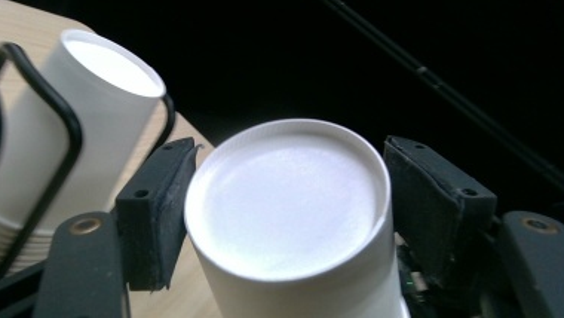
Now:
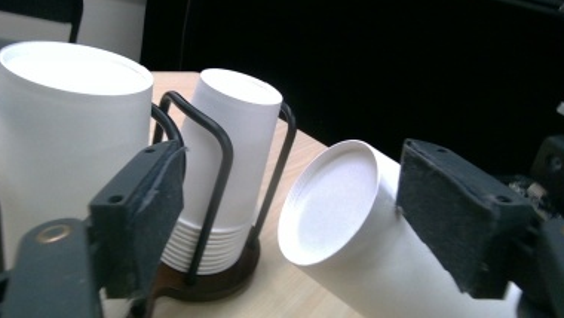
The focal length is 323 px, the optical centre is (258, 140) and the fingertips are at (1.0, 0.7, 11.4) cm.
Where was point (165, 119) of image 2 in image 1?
out of view
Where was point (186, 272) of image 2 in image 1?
out of view
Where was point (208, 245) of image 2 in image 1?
[26, 249]
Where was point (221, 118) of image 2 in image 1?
[77, 99]
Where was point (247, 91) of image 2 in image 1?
[121, 73]
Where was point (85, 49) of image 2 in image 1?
out of view
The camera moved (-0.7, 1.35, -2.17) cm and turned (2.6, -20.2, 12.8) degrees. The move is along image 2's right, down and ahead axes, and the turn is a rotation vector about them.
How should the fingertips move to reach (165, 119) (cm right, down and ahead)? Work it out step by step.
Same point in image 1: out of view, so can't triangulate
Depth by eye: about 16.0 cm
Right of the camera = (x - centre x) * depth / focal length = (165 - 258) * 16.0 / 323 = -4.6 cm
Down from the camera = (y - centre y) * depth / focal length = (119 - 140) * 16.0 / 323 = -1.0 cm
Offset = (right, down, depth) - fingertips = (-4.6, -1.0, 16.0) - (1.0, 0.7, 11.4) = (-5.6, -1.7, 4.6) cm
Would the fingertips close on that exact spot? no
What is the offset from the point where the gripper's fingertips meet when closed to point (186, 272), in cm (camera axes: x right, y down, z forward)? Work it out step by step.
Same point in image 1: out of view, so can't triangulate
Depth by eye: about 22.5 cm
Right of the camera = (x - centre x) * depth / focal length = (186 - 258) * 22.5 / 323 = -5.0 cm
Down from the camera = (y - centre y) * depth / focal length = (272 - 140) * 22.5 / 323 = 9.2 cm
Offset = (right, down, depth) - fingertips = (-5.0, 9.2, 22.5) - (1.0, 0.7, 11.4) = (-6.0, 8.5, 11.1) cm
Would the fingertips close on that exact spot? no
